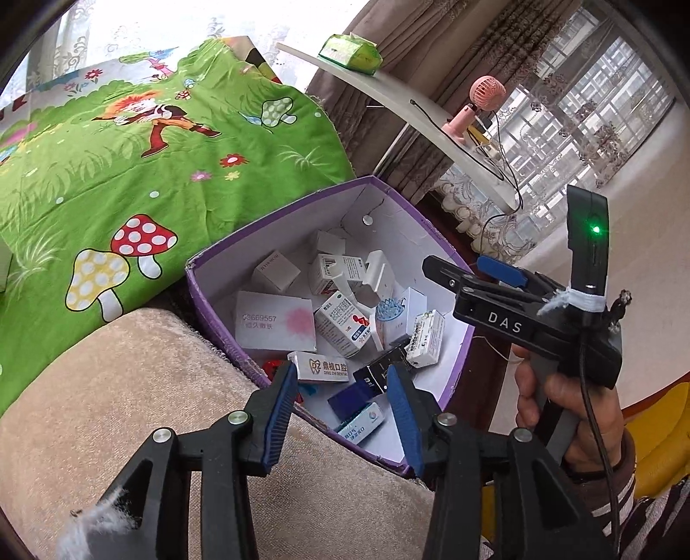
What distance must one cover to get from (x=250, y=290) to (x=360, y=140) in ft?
3.752

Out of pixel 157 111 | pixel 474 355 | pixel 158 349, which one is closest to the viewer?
pixel 158 349

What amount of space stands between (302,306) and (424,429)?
0.773 ft

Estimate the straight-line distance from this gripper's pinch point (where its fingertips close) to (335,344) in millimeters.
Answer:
188

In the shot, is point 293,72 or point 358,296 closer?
point 358,296

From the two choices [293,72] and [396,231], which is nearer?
[396,231]

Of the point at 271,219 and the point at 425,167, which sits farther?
the point at 425,167

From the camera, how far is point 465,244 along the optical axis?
1551 mm

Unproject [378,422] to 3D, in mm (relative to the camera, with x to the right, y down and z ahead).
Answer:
(43, 141, 274)

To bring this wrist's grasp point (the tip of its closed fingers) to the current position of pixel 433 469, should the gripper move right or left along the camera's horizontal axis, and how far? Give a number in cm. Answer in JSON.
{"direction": "right", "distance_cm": 2.8}

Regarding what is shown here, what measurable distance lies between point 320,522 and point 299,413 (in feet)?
0.297

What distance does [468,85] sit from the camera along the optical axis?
35.25 inches

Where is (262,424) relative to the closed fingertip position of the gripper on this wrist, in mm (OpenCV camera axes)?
(-23, 3, -59)

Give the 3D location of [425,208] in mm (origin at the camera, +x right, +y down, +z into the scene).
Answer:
(563, -591, 1630)

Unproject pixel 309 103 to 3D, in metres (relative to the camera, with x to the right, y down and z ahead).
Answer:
(-0.046, -0.293, 0.321)

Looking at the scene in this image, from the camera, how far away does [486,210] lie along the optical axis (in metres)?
1.381

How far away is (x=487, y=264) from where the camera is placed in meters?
0.244

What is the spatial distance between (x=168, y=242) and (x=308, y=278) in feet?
0.640

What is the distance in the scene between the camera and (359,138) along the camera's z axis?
3.675 feet

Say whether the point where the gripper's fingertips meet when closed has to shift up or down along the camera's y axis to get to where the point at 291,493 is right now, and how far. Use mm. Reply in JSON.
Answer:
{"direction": "down", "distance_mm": 46}

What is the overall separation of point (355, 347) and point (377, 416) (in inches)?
3.33

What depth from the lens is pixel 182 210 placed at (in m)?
0.207

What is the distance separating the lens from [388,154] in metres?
0.768

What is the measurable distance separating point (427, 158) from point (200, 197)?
1.386 metres

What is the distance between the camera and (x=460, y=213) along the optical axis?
149.8 centimetres

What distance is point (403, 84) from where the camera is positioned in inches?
27.97

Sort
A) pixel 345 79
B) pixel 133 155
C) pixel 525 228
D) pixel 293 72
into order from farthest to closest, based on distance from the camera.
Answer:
pixel 525 228, pixel 293 72, pixel 345 79, pixel 133 155
